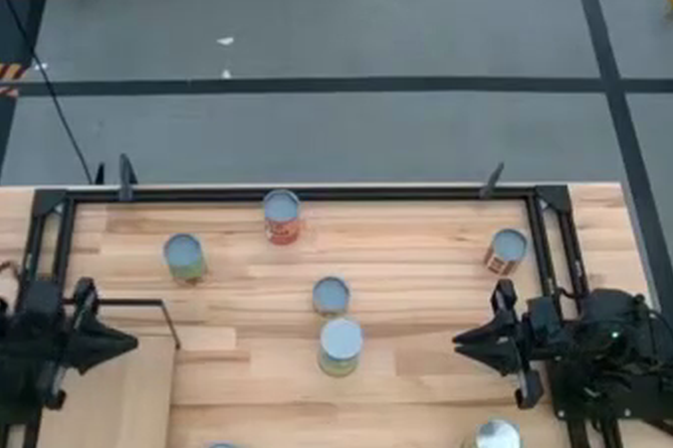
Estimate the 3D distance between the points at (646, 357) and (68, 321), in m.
0.759
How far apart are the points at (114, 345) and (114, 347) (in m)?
0.004
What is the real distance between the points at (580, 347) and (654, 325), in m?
0.109
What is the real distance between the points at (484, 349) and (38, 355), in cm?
57.6
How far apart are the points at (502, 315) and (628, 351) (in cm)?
16.2
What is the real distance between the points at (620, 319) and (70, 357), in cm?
67.4
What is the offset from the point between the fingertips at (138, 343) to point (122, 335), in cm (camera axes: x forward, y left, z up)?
-0.2, 1.9, 1.0
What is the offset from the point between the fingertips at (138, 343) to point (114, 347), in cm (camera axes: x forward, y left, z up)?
-1.3, 2.6, -0.4
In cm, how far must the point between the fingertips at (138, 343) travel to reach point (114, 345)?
3.0
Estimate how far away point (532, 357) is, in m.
0.860
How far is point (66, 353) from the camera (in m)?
0.760
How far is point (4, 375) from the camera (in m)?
0.905
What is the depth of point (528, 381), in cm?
81.0
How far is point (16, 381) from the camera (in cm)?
91.4
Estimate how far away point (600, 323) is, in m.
0.791
